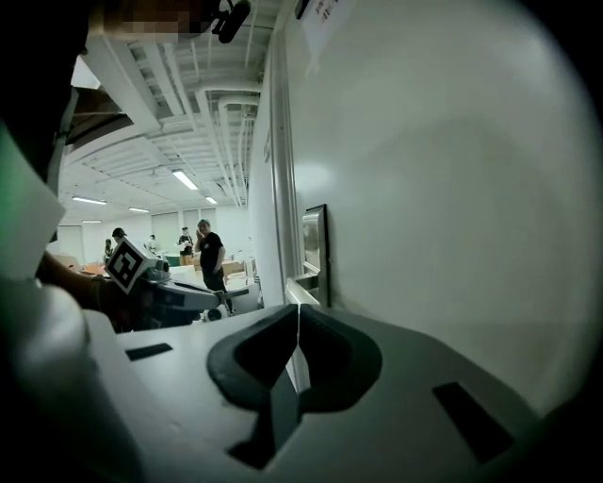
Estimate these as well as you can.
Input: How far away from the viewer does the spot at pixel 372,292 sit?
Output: 0.138 m.
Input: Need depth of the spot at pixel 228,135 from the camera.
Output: 1.308 m.
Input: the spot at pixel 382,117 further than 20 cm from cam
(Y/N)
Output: N.
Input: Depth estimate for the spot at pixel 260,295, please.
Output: 2.406 m.
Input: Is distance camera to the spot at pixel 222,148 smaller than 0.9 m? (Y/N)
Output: N.
